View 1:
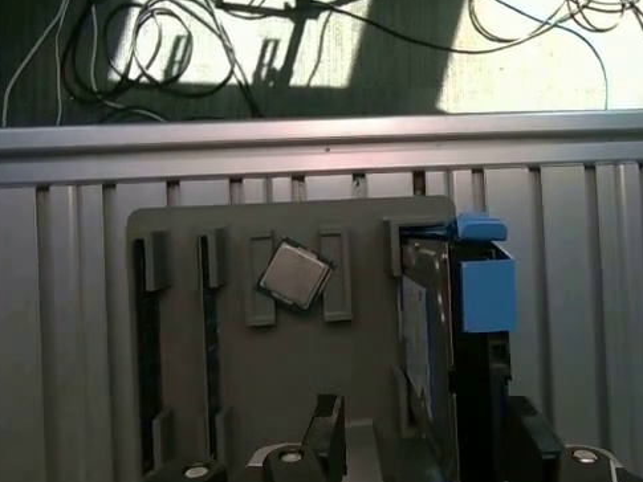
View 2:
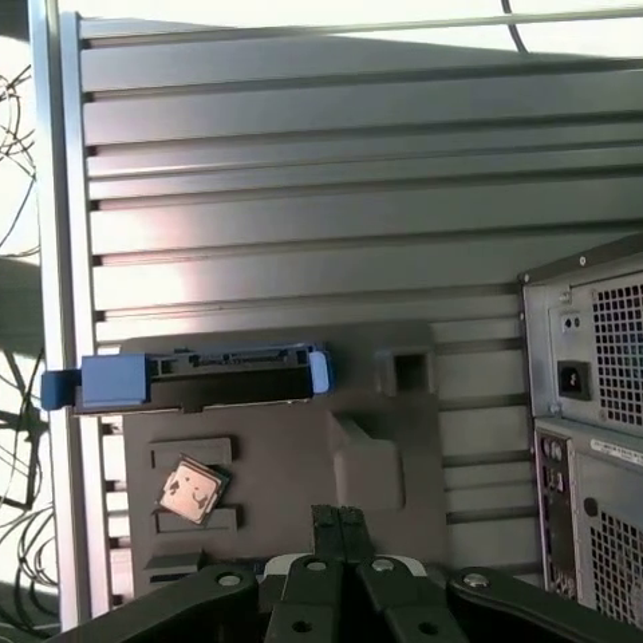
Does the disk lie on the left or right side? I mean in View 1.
right
